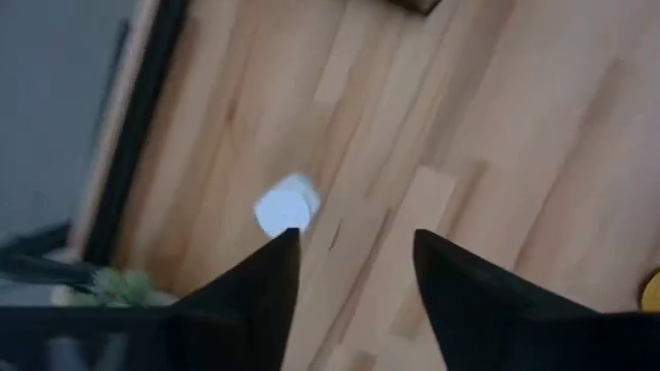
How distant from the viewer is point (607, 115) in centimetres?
32.3

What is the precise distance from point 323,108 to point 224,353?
284mm

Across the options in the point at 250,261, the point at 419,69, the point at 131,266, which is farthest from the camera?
the point at 131,266

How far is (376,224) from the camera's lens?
33.3cm

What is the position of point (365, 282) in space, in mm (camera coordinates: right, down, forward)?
(34, 97, 342)

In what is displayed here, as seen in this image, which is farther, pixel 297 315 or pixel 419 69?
pixel 297 315

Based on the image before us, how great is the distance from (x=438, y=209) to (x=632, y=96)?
0.22m

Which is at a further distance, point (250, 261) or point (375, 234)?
point (375, 234)

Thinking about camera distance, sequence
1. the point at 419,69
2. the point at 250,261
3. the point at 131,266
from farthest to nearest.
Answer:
the point at 131,266, the point at 419,69, the point at 250,261

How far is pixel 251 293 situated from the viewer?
65 mm

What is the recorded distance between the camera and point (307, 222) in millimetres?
244

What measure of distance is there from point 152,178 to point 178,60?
0.373 ft

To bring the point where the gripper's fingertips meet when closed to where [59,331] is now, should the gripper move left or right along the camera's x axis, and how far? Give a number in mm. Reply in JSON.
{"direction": "left", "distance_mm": 38}

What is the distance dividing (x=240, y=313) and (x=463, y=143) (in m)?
0.31

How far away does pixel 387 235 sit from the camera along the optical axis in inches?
13.19

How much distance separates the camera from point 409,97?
31.4 cm

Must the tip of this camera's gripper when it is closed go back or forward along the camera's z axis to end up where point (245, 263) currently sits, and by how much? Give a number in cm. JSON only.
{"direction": "back", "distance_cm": 3.1}

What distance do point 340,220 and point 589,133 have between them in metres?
0.26

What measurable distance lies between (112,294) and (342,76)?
0.26 m

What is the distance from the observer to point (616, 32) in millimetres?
310

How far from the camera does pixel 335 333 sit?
1.147 ft

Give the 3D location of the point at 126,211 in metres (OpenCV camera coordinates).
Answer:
(-0.200, 0.023, 0.322)

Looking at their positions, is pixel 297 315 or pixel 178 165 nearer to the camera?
pixel 178 165

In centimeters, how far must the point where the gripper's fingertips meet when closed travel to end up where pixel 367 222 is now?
22.5

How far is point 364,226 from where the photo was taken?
0.33 metres

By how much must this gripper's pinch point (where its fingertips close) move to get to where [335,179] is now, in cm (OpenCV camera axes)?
(-0.7, -2.7, 21.5)

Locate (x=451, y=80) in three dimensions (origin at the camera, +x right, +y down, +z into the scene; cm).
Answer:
(11.2, -10.1, 31.3)
